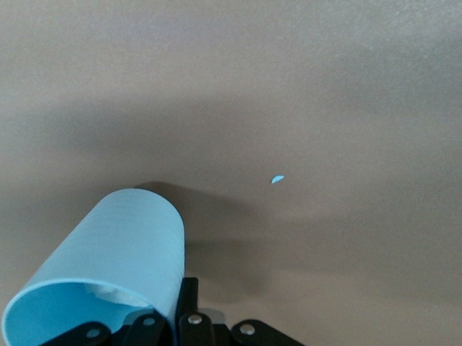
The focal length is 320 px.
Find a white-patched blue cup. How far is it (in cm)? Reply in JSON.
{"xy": [118, 266], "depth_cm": 12.2}
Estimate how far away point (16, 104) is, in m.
0.191
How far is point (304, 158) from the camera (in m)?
0.167
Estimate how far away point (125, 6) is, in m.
0.159
